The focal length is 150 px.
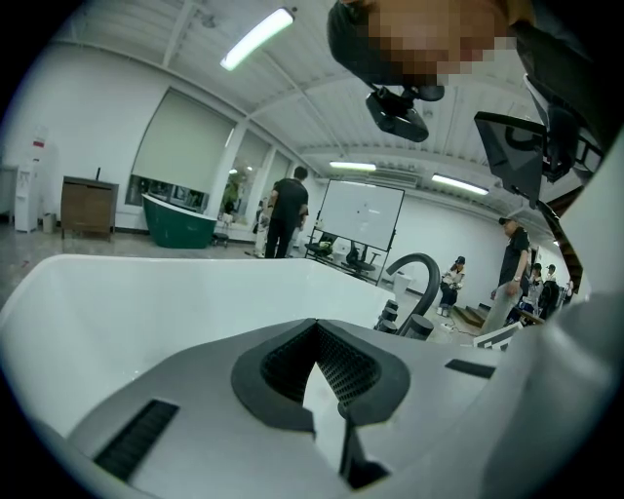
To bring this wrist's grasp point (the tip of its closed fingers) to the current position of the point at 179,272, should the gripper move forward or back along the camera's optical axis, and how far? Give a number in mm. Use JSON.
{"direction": "forward", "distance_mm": 326}

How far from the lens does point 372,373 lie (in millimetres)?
63

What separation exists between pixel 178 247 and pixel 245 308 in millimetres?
1931

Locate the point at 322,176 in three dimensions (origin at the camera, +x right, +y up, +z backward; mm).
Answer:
(251, 2252, -4340)

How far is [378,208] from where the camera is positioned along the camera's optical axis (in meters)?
1.899

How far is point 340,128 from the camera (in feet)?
7.618

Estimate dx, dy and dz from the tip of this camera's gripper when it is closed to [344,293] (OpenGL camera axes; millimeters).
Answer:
(209, -271, -901)

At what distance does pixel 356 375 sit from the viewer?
70 mm

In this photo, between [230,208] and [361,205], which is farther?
[230,208]

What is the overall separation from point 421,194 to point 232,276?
405.3 cm

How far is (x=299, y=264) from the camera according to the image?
1.052 m

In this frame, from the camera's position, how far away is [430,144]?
181.0cm

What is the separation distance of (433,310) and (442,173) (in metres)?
2.884

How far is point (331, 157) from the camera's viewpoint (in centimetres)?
344.0

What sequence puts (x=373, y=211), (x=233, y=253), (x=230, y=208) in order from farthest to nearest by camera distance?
(x=230, y=208) → (x=233, y=253) → (x=373, y=211)

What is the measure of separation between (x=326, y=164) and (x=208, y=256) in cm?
376.9

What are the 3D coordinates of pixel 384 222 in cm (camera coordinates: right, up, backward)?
(94.8, 34.8, -185.6)

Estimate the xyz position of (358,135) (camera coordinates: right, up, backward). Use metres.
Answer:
(0.860, 2.204, -2.399)

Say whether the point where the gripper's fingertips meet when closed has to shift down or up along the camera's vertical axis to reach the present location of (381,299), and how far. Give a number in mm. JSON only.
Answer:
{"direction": "down", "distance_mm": 288}

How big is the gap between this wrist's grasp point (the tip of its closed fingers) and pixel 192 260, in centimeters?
60.0

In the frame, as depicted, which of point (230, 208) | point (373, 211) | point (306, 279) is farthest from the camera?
point (230, 208)

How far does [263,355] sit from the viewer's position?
2.77 inches

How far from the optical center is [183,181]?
78.64 inches

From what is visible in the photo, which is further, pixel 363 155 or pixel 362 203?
pixel 363 155

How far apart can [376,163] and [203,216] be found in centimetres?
379.4

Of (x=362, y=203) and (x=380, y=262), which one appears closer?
(x=362, y=203)

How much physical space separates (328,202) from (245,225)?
2.120m
